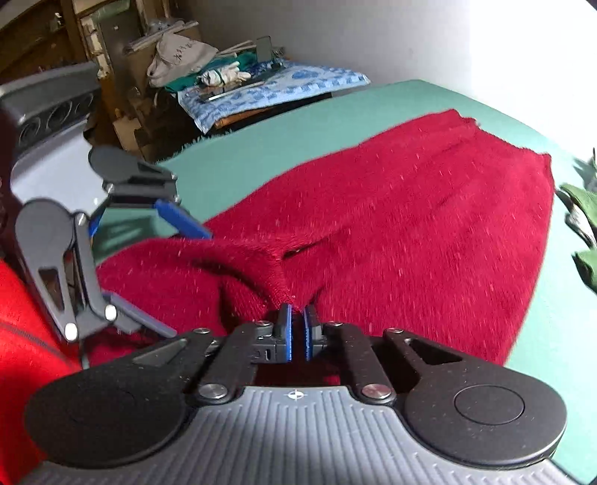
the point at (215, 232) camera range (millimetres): 234
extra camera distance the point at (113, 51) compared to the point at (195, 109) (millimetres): 1742
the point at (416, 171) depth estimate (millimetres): 283
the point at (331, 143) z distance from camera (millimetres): 357
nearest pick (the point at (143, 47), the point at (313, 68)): point at (313, 68)
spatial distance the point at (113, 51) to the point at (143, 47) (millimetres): 2800
